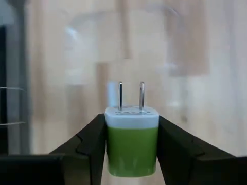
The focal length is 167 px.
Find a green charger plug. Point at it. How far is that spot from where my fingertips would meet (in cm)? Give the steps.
Where the fingertips would meet: pixel (130, 122), depth: about 10.9 cm
Green charger plug: pixel (132, 141), depth: about 8.4 cm
Forward = object depth - fingertip depth = 8.4 - 10.9 = -2.5 cm
Right of the fingertips: about -0.1 cm
Down from the fingertips: about 0.6 cm
Total distance = sqrt(forward^2 + right^2 + down^2) = sqrt((-2.5)^2 + (-0.1)^2 + 0.6^2) = 2.6 cm
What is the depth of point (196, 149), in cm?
6.2
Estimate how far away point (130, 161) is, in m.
0.085
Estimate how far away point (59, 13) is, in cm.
22.6
